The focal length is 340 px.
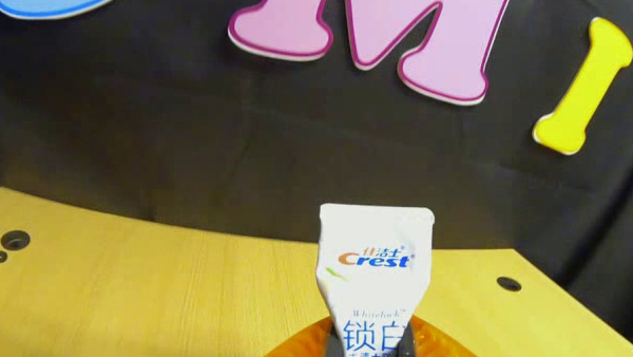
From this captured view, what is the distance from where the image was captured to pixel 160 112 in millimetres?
395

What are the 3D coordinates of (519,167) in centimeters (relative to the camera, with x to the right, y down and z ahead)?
(35.9, -2.2, 52.3)

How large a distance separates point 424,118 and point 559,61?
0.273m

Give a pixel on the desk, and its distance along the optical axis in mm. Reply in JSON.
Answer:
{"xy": [145, 322], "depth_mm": 311}

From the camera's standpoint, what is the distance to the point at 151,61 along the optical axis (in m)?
0.354

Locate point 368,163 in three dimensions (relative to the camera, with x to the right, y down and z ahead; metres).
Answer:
(0.074, -0.025, 0.479)

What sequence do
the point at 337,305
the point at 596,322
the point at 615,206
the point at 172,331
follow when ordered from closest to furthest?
1. the point at 337,305
2. the point at 172,331
3. the point at 596,322
4. the point at 615,206

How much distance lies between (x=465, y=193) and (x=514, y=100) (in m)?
0.199

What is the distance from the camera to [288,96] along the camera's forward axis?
0.409 meters

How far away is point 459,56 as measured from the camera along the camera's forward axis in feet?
1.317

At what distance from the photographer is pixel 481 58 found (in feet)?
1.331

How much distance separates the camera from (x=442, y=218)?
0.562m

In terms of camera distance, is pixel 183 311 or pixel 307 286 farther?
pixel 307 286

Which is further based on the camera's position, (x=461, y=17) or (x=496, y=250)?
(x=496, y=250)

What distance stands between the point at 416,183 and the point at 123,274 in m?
0.451

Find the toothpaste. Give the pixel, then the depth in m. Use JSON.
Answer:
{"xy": [372, 285], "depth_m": 0.126}

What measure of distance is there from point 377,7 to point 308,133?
0.664ft

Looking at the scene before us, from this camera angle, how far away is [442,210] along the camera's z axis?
0.551m

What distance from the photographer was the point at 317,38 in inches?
14.51
